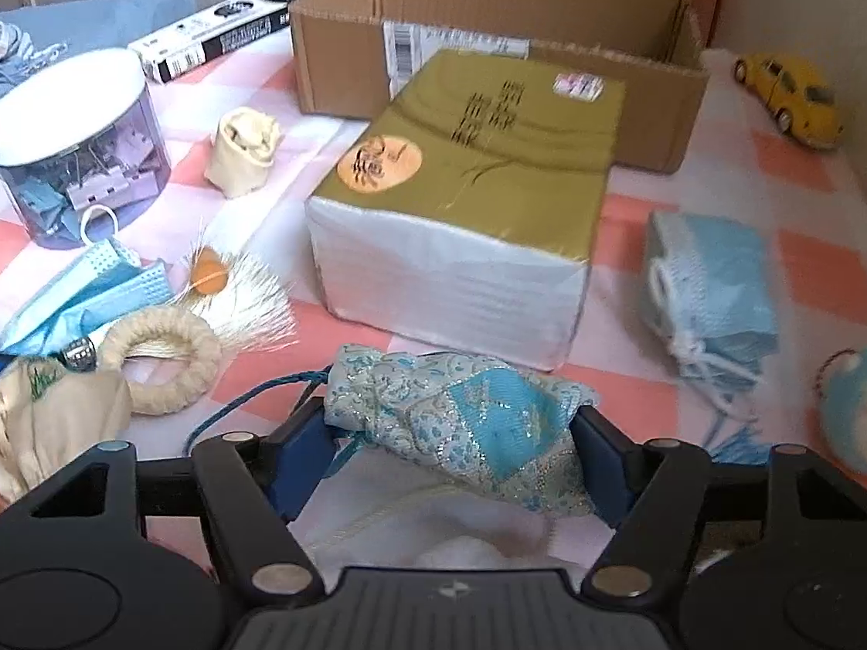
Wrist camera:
If the picture were rotated 90 degrees to the left, would the blue brocade pouch sit below or above the yellow toy car? Answer: below
So that the arms' paths don't cross, which object should the left-hand arm in the image handle, the blue brocade pouch or the yellow toy car? Answer: the blue brocade pouch
If a depth map placed the blue brocade pouch at the distance where the yellow toy car really is, would the mapped distance for the blue brocade pouch be too high or too low? Answer: too high
If you read the image row by row starting at the bottom edge, which of the blue brocade pouch or the yellow toy car comes up first? Answer: the blue brocade pouch
